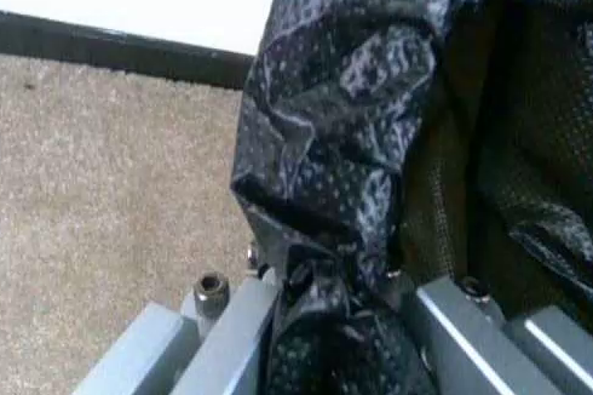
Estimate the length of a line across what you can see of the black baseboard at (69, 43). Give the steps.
True size ≈ 4.1 cm
Edge pixels: (67, 60), (73, 25)
Size in pixels = √((73 - 67)² + (60 - 25)²) = 36 px
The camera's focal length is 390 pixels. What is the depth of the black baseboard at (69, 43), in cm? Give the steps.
Distance = focal length · true size / size in pixels = 390 · 4.1 / 36 = 44.4 cm
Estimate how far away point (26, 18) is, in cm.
42.6
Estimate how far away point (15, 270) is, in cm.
38.9
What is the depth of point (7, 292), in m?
0.38
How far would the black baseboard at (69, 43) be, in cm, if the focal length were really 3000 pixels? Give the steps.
Distance = focal length · true size / size in pixels = 3000 · 4.1 / 36 = 341.7 cm
